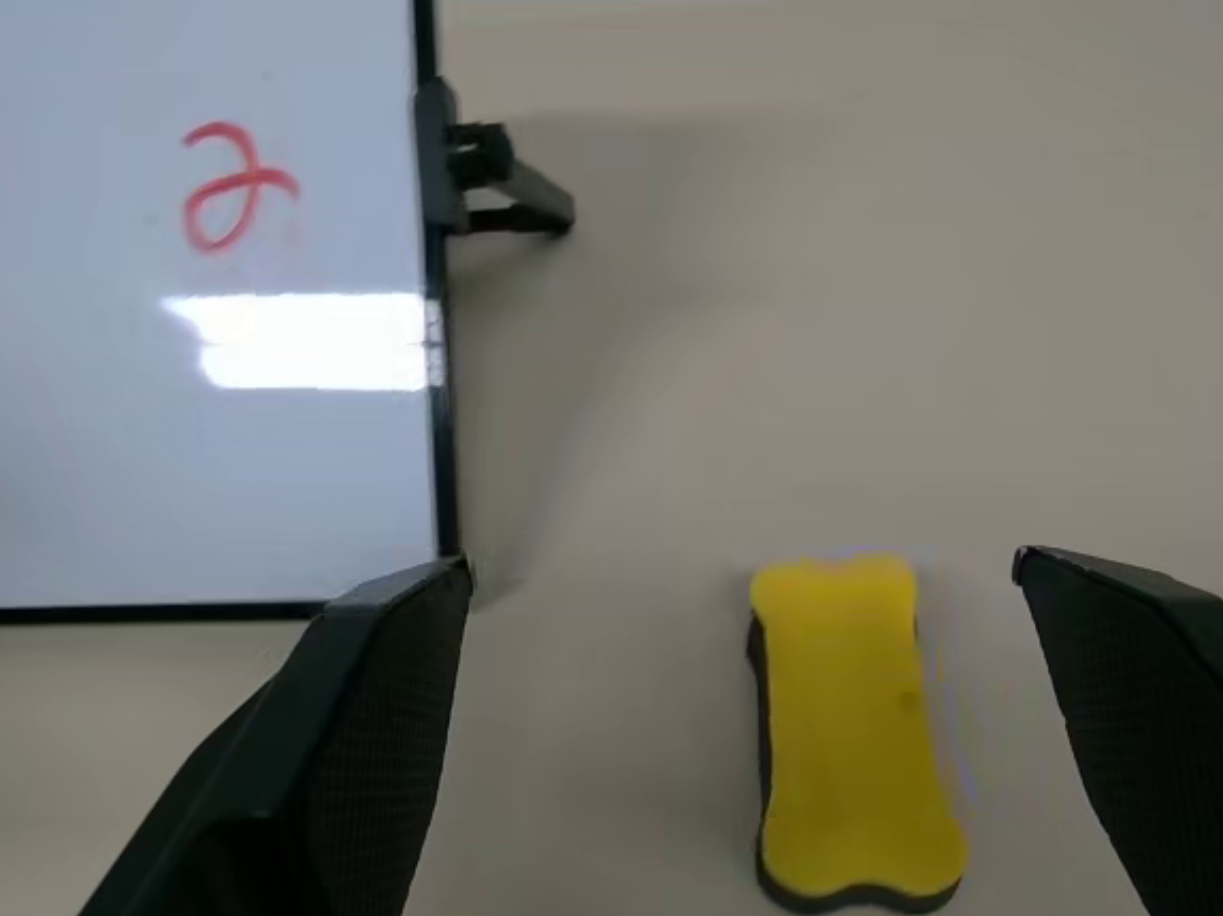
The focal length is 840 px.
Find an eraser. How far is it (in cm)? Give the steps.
Pixel: (851, 729)
Edge pixels: (847, 560), (864, 904)
Span in the image = √((864 − 847)² + (904 − 560)²) = 344 px
Actual span ≈ 7.2 cm
Distance from the camera = focal length × actual span ÷ span in the image = 840 × 7.2 ÷ 344 = 17.6 cm
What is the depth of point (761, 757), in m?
0.183
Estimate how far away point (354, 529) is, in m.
0.201
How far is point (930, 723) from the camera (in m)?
0.184
